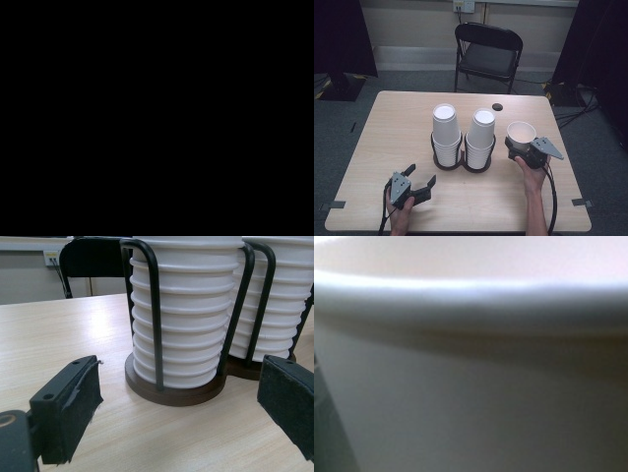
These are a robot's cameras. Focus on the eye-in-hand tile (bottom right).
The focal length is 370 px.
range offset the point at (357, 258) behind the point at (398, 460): 3.0 cm
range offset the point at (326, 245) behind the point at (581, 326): 4.7 cm
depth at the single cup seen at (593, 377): 4.1 cm
